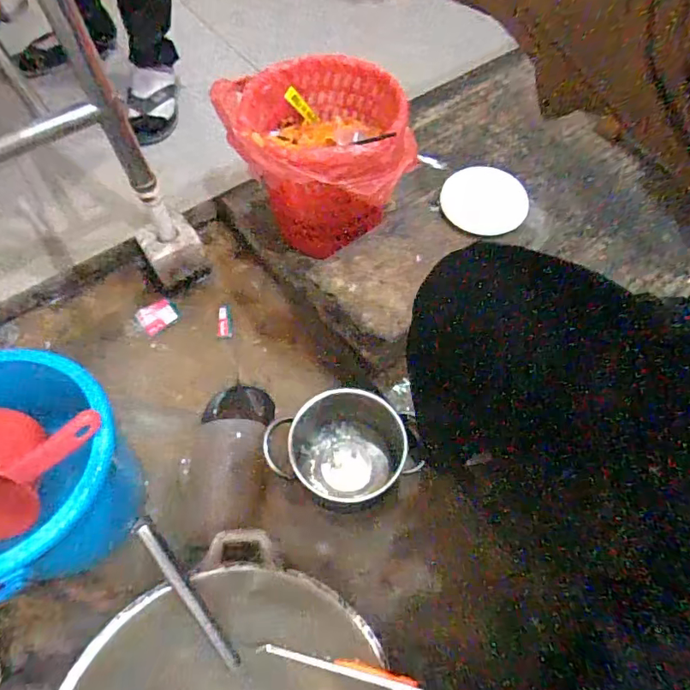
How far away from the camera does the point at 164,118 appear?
44.29 inches

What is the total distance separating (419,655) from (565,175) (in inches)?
35.43

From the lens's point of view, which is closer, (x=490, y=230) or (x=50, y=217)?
(x=490, y=230)

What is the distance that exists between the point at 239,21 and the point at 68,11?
0.75 metres

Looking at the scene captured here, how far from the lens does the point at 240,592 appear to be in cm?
63.6

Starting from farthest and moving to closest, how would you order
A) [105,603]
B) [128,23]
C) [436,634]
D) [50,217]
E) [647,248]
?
[128,23] > [50,217] > [647,248] > [105,603] > [436,634]

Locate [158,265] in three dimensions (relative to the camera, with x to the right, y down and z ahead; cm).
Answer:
(-34.4, -14.6, 89.8)

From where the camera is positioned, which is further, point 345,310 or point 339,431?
point 339,431

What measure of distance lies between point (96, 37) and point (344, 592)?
1386 millimetres

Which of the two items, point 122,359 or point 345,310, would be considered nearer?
point 345,310

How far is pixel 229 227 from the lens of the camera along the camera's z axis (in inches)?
39.46

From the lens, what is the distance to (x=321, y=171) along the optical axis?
27.34 inches

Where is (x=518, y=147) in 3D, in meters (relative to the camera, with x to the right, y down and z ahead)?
(0.373, -0.424, 1.044)

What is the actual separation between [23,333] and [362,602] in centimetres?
78.0

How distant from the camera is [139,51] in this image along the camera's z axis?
4.244 ft

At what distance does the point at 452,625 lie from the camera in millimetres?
642

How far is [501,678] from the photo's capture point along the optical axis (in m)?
0.59

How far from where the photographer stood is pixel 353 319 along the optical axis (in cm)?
73.0

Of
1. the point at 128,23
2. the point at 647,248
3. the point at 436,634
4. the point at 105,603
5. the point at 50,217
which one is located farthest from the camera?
the point at 128,23

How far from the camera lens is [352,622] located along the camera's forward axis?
0.64 meters

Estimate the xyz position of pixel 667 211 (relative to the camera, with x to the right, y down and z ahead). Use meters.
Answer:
(0.545, -0.227, 0.822)

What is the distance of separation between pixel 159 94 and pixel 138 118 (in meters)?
0.09

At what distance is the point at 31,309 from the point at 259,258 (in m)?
0.45
